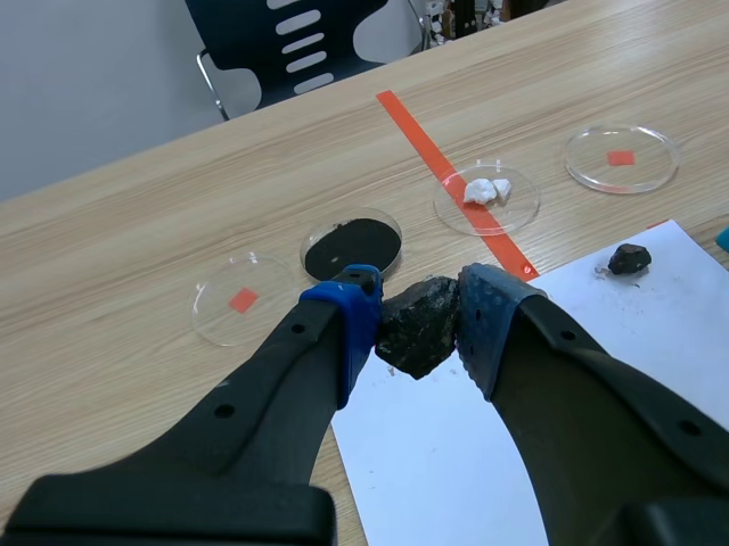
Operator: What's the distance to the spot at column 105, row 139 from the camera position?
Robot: 39.2 inches
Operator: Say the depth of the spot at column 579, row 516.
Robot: 3.5 inches
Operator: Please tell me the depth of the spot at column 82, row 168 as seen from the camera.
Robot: 39.4 inches
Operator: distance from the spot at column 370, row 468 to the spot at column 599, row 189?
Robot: 11.6 inches
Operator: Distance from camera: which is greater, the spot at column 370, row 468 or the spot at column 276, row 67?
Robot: the spot at column 276, row 67
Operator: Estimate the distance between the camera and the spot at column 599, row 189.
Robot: 15.0 inches
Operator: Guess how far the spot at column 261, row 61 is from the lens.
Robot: 41.4 inches
